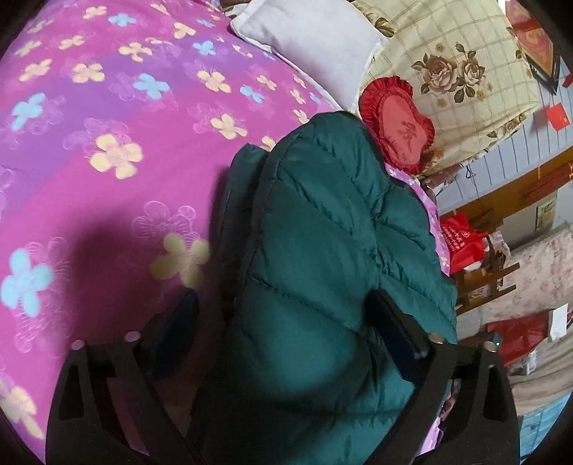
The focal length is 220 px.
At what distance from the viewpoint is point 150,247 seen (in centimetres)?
11.3

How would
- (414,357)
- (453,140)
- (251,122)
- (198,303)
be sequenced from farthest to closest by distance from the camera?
(453,140) → (251,122) → (198,303) → (414,357)

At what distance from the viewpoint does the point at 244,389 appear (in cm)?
6.3

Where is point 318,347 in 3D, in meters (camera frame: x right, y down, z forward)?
(0.013, 0.043, 0.075)

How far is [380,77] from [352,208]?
0.83 metres

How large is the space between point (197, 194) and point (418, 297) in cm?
17.0

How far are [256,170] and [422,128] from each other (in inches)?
38.69

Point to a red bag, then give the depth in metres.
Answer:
(462,243), 1.005 metres

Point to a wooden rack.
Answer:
(480, 282)

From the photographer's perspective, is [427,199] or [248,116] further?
[427,199]

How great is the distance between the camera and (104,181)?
0.10 m

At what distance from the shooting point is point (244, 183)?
0.401 feet

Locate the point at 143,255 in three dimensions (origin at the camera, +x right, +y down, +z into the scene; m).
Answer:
(-0.080, 0.012, 0.108)

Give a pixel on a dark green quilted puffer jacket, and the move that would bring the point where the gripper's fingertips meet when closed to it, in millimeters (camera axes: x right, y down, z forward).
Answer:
(322, 214), offset (19, -44, -27)

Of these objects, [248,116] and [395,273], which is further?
[248,116]

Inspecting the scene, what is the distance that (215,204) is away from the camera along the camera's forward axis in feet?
0.51

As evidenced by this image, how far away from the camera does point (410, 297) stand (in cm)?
12.0

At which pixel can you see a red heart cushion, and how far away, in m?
(398, 129), 0.705 m

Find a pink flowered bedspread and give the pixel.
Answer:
(107, 107)

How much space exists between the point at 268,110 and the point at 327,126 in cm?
16.6

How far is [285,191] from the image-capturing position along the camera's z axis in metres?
0.10

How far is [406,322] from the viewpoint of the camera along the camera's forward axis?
7.7 centimetres

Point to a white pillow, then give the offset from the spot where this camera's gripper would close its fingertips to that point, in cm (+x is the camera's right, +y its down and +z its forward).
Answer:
[311, 47], offset (6.5, -46.7, 24.0)
